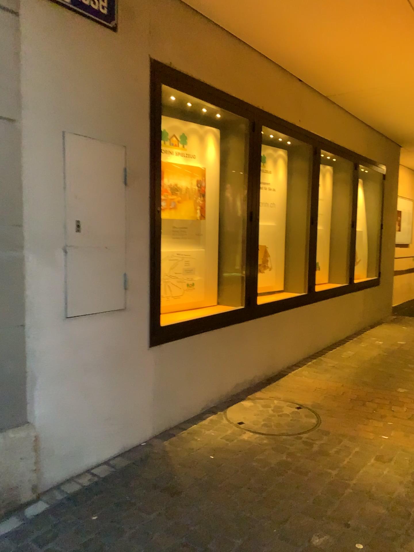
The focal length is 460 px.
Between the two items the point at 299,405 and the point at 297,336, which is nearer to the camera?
the point at 299,405

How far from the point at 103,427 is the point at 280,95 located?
297 cm

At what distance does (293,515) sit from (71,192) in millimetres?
1789

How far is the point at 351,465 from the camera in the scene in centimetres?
244

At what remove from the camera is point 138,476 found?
7.53 feet

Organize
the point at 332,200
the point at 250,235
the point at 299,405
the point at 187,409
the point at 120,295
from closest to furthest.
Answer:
the point at 120,295, the point at 187,409, the point at 299,405, the point at 250,235, the point at 332,200

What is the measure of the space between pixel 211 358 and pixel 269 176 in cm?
205

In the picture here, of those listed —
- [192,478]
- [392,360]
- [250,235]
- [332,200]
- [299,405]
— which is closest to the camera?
[192,478]

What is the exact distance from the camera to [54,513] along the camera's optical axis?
2.00 m

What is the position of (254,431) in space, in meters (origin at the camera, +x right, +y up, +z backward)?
(0.30, -1.01, -2.86)

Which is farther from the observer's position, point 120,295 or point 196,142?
point 196,142

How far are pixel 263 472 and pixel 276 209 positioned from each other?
2.76 m

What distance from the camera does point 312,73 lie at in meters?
3.87

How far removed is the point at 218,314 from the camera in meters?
3.35

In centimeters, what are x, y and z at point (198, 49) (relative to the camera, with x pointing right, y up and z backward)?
(-5, 142, -295)

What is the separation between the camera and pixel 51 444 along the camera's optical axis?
221cm

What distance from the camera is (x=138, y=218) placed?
8.51 feet

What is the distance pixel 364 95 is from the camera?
4.42 metres

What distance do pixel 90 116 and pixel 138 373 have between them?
1.44m

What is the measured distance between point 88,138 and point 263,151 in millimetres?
2485

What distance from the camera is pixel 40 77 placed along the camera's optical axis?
6.70 feet

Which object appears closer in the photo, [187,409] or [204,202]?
[187,409]

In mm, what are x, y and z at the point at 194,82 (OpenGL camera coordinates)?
(-77, 1206, -2939)
